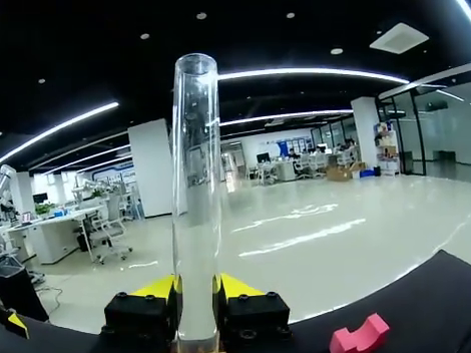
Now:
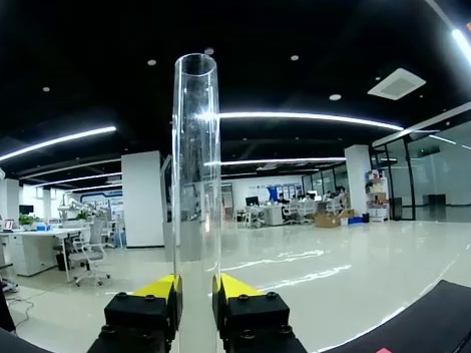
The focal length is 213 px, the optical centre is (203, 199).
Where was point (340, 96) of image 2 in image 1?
[341, 50]
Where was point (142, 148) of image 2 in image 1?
[148, 118]
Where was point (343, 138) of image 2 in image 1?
[348, 91]
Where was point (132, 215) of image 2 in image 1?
[145, 186]
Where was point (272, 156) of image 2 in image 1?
[278, 112]
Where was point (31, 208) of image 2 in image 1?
[45, 195]
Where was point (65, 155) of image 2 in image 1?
[71, 138]
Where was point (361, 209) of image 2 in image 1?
[372, 162]
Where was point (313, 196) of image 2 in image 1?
[323, 149]
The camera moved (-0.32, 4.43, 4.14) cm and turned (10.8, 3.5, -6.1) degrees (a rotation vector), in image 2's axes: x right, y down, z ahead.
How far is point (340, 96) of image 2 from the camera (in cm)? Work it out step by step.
Same point in image 1: (341, 50)
Lens distortion: too large to triangulate
Depth by eye ≈ 301.0 cm
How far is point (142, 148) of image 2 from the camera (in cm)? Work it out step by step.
Same point in image 1: (148, 118)
Lens distortion: too large to triangulate
Depth by eye ≈ 480.8 cm
